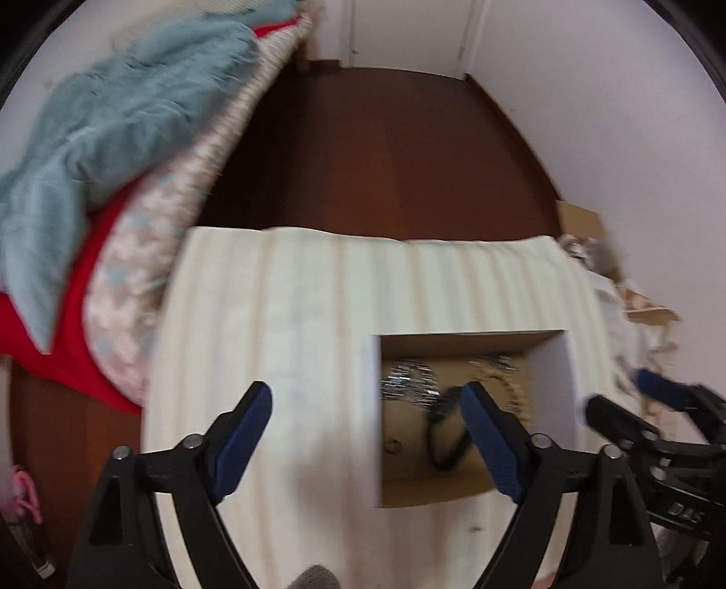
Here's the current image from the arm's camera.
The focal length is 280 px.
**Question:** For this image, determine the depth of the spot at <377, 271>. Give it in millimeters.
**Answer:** approx. 291 mm

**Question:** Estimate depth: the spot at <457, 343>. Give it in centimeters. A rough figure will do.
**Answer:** approx. 22 cm

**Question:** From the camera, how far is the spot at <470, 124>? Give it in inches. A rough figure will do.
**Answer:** approx. 48 in

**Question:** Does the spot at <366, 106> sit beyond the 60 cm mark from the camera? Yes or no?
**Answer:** yes

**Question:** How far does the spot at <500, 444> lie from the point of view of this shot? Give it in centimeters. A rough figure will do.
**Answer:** approx. 8 cm

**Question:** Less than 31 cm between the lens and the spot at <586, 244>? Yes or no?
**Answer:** no

